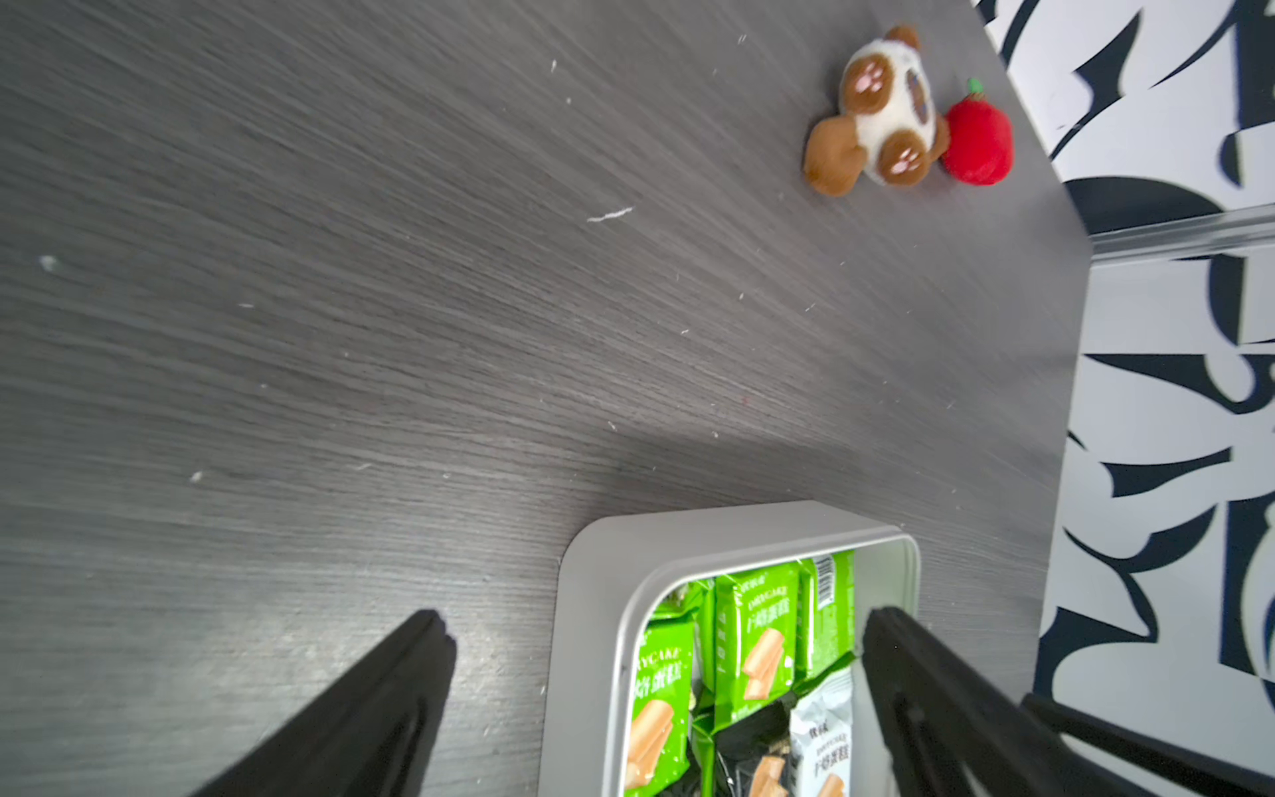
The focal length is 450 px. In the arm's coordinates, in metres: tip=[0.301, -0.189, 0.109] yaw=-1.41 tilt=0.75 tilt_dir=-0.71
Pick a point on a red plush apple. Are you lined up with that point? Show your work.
Red plush apple: pixel (980, 153)
Spot straight below the gripper: (501, 524)
Offset right in the picture ≈ 0.352 m
Offset up in the picture ≈ 0.213 m
Picture right, in the arm's axes = (cos(yaw), sin(yaw)) = (cos(-1.41), sin(-1.41)) = (0.160, -0.987)
Picture up, in the arm's axes = (-sin(yaw), cos(yaw)) = (0.987, 0.160)
Move = offset right · picture right + offset up · picture up = 0.352 · (0.160, -0.987) + 0.213 · (0.987, 0.160) = (0.267, -0.313) m
Target = tip + move = (0.301, -0.189) + (0.267, -0.313) = (0.568, -0.502) m
Length of the move = √(0.267² + (-0.313)²) = 0.411 m
Lined up (within 0.02 m)? 0.411 ≥ 0.02, so no
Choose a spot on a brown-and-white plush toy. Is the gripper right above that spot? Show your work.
Brown-and-white plush toy: pixel (887, 137)
Spot straight below the gripper: (501, 524)
Offset right in the picture ≈ 0.212 m
Offset up in the picture ≈ 0.185 m
Picture right, in the arm's axes = (cos(yaw), sin(yaw)) = (cos(-1.41), sin(-1.41)) = (0.160, -0.987)
Picture up, in the arm's axes = (-sin(yaw), cos(yaw)) = (0.987, 0.160)
Move = offset right · picture right + offset up · picture up = 0.212 · (0.160, -0.987) + 0.185 · (0.987, 0.160) = (0.217, -0.180) m
Target = tip + move = (0.301, -0.189) + (0.217, -0.180) = (0.518, -0.369) m
Length of the move = √(0.217² + (-0.180)²) = 0.282 m
Lined up (within 0.02 m)? 0.282 ≥ 0.02, so no
